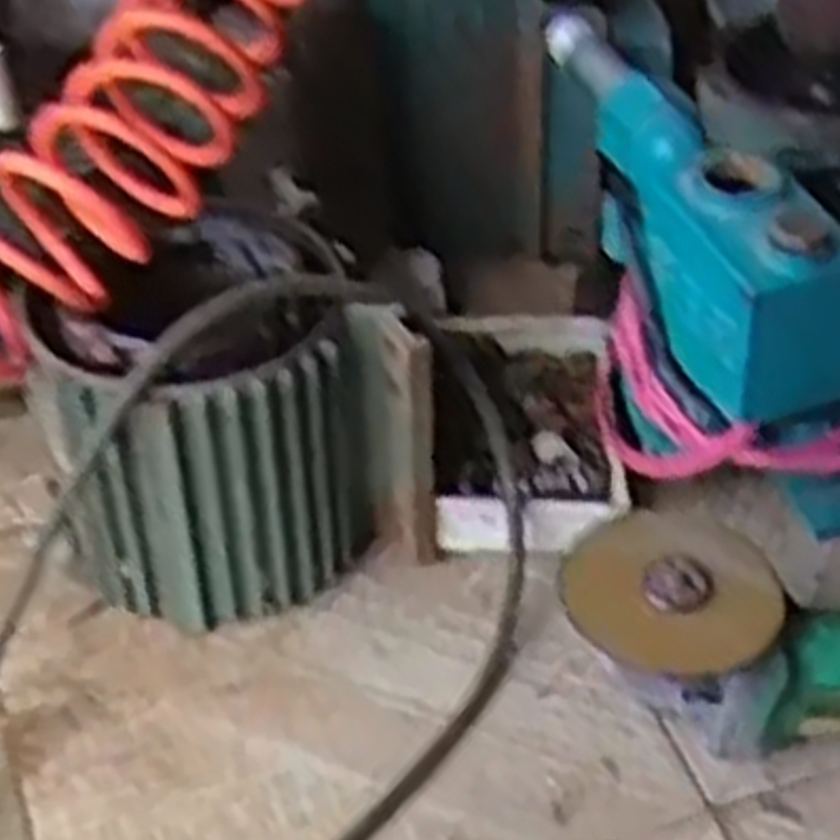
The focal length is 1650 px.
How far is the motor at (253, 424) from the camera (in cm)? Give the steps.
Edge pixels: (204, 217), (204, 632)
True size ≈ 20.9 cm
Size in pixels = 632 - 217 = 415 px
Depth = focal length * true size / size in pixels = 1650 * 20.9 / 415 = 83.1 cm
